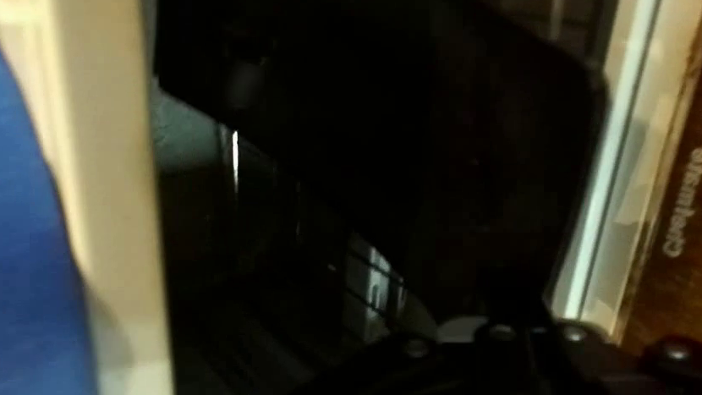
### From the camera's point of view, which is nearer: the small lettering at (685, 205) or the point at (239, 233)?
The small lettering at (685, 205)

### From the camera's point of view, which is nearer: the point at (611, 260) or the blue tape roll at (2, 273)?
The blue tape roll at (2, 273)

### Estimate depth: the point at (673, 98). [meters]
~0.194 meters

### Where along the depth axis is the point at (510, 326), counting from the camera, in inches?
~5.0 inches

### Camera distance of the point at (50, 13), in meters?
~0.098 meters

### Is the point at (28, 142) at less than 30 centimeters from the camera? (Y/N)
Y

